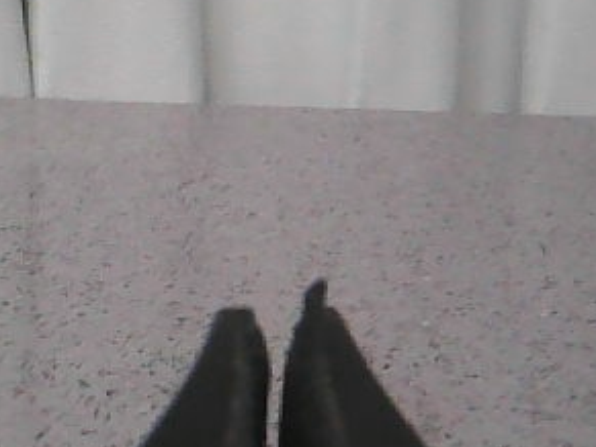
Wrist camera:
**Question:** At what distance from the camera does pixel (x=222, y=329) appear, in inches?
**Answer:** 4.2 in

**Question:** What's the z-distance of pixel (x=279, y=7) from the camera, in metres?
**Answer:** 0.623 m

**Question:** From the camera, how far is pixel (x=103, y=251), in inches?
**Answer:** 17.5 in

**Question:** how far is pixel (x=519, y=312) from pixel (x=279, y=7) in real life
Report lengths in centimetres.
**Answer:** 28.8 cm

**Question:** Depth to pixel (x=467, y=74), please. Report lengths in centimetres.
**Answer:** 64.4 cm

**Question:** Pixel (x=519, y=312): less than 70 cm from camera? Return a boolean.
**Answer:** True

